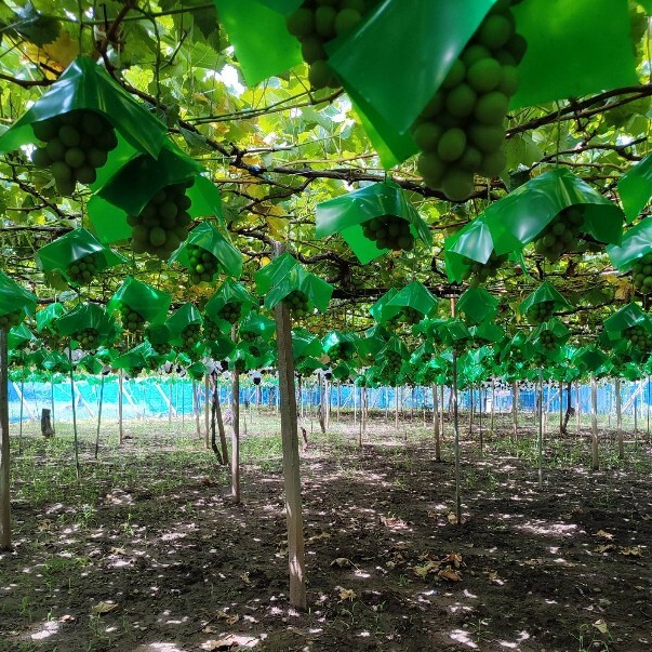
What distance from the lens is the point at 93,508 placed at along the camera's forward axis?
27.6 ft

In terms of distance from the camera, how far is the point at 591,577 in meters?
5.67

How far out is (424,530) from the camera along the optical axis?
7.38m

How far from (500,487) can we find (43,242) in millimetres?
8673

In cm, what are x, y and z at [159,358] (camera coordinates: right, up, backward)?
(-275, -53, -918)

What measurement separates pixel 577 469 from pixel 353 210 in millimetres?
12673

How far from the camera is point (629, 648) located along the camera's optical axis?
4.19m

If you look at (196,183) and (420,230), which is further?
(420,230)

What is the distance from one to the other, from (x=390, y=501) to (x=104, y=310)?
5861 mm

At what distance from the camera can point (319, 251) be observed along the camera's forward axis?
274 inches

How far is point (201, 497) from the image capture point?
30.2 feet

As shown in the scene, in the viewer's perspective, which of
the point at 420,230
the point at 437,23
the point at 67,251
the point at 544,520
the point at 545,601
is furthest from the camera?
the point at 544,520

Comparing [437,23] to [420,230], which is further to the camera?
[420,230]

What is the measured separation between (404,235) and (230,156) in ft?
6.71

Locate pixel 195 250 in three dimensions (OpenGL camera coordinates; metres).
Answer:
(-0.58, 0.34, -2.46)

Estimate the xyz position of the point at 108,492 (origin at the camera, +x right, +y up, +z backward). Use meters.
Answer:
(-3.77, -2.89, -9.68)

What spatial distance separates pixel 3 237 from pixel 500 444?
49.8 feet

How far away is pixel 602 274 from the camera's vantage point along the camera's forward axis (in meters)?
6.39

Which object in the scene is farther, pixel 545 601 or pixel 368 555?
pixel 368 555

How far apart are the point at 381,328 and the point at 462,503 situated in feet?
12.1

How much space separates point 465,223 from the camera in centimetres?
479

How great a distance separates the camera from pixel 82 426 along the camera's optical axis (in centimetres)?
2494

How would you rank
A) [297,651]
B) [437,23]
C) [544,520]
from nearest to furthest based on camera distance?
[437,23]
[297,651]
[544,520]
